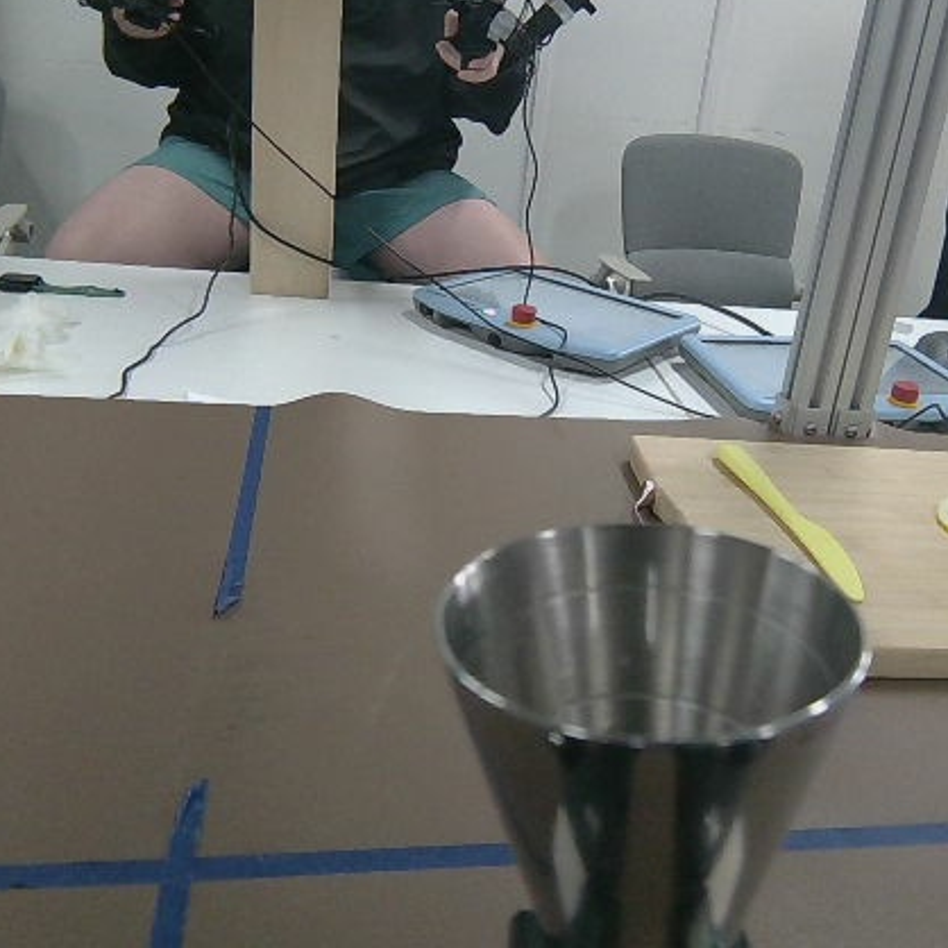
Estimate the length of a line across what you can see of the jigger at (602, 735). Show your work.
Actual size ~ 3.9 cm
Endpoints: (470, 735), (824, 735)
Apparent size = 824 - 470 = 354 px
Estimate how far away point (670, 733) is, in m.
0.149
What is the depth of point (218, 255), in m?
1.424
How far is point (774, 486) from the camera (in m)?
0.644
